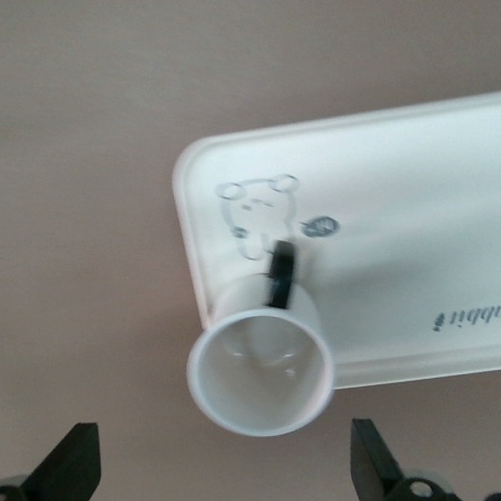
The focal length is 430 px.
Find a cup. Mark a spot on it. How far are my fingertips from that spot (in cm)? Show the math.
Where the fingertips would meet: pixel (227, 430), depth ≈ 16.4 cm
Cup: pixel (259, 363), depth ≈ 36.9 cm
Forward = object depth - fingertip depth = 36.9 - 16.4 = 20.5 cm
Right of the fingertips ≈ 1.4 cm
Down from the fingertips ≈ 2.0 cm
Total distance = √(forward² + right² + down²) = √(20.5² + 1.4² + 2.0²) = 20.6 cm
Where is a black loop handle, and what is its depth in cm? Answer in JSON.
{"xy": [284, 252], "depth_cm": 32.5}
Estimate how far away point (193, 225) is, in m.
0.34
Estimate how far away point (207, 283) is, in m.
0.35
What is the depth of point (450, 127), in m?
0.31
